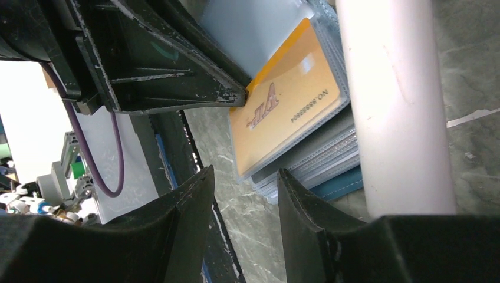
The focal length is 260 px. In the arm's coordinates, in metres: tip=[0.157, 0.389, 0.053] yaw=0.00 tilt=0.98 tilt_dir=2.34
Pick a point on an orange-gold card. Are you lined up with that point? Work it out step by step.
Orange-gold card: at (294, 92)
Where the gripper would land if it went straight down: (254, 169)
Error right in the image ≈ 0.023 m
Error up in the image ≈ 0.045 m
Image right, in the arm's axes = (cos(yaw), sin(yaw)) = (cos(0.00), sin(0.00)) = (1.000, 0.000)
Image up, in the arm's axes = (-sin(yaw), cos(yaw)) = (0.000, 1.000)
Move = error right * image right + error up * image up = 0.023 * (1.000, 0.000) + 0.045 * (0.000, 1.000) = (0.023, 0.045) m
New position = tip + move = (0.157, 0.389) + (0.023, 0.045) = (0.180, 0.434) m
Length of the move = sqrt(0.023^2 + 0.045^2) = 0.051 m
Lined up (within 0.02 m)? 0.051 >= 0.02, so no
